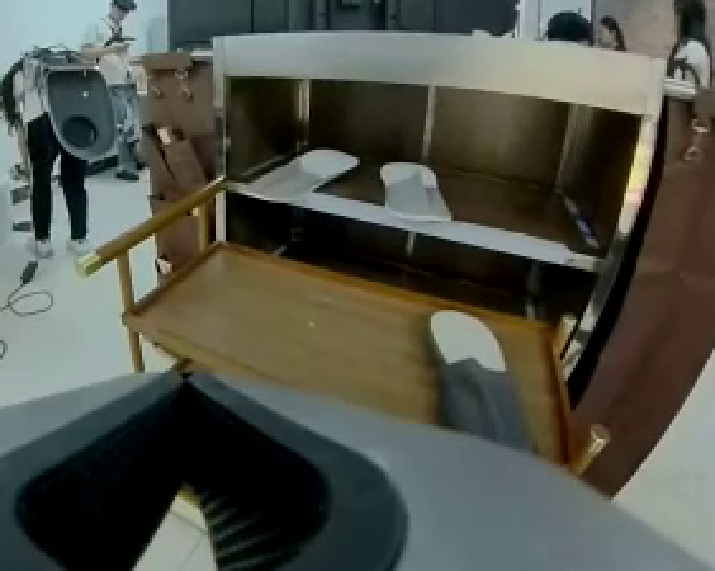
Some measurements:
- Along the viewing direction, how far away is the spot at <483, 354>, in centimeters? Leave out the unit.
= 58.8
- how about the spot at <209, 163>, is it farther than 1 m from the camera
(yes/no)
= no
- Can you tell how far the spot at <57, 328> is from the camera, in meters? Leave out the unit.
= 1.297
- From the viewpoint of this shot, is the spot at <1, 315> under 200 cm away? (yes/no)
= yes
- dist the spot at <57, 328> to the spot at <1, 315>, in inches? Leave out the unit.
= 11.8
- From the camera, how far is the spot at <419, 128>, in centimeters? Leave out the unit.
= 101.7
